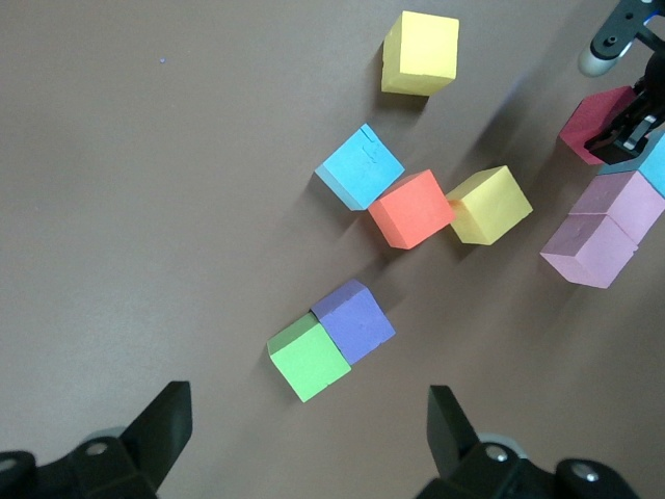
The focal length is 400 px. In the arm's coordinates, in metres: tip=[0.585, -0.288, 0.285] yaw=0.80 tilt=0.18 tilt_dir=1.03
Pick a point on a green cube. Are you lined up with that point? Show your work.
Green cube: at (308, 358)
Where the gripper would land: (282, 298)
Error right in the image ≈ 0.022 m
Error up in the image ≈ -0.051 m
Image right, in the arm's axes = (cos(yaw), sin(yaw)) = (cos(0.80), sin(0.80)) = (0.697, 0.717)
Image up, in the arm's axes = (-sin(yaw), cos(yaw)) = (-0.717, 0.697)
Move = error right · image right + error up · image up = 0.022 · (0.697, 0.717) + (-0.051) · (-0.717, 0.697) = (0.052, -0.020) m
Goal = tip + move = (0.585, -0.288) + (0.052, -0.020) = (0.637, -0.308) m
Length of the move = √(0.052² + (-0.020)²) = 0.056 m
Lined up (within 0.02 m)? 0.056 ≥ 0.02, so no
